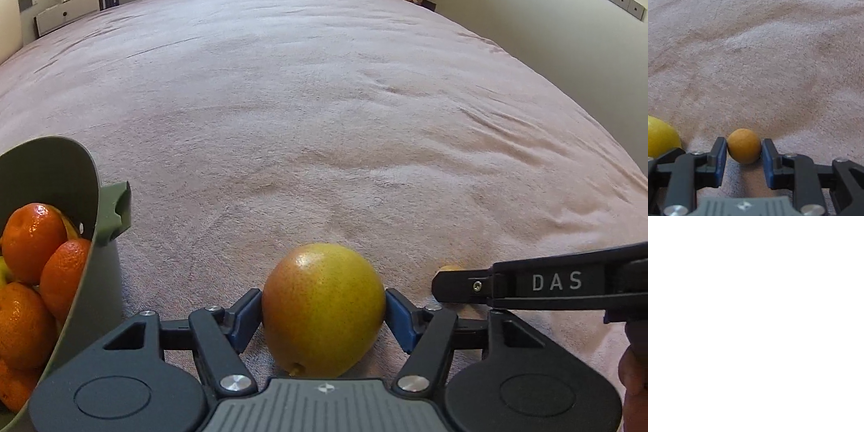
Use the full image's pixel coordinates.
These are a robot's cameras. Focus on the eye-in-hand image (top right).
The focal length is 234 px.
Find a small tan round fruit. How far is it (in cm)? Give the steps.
Location: (744, 149)
Endpoints: (742, 128), (745, 164)
Size in pixels = sqrt((745 - 742)^2 + (164 - 128)^2) = 36 px
Real size ≈ 2.3 cm
Depth = focal length * real size / size in pixels = 234 * 2.3 / 36 = 14.9 cm
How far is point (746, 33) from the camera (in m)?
0.230
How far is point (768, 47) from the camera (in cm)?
21.0
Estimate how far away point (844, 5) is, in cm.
19.6
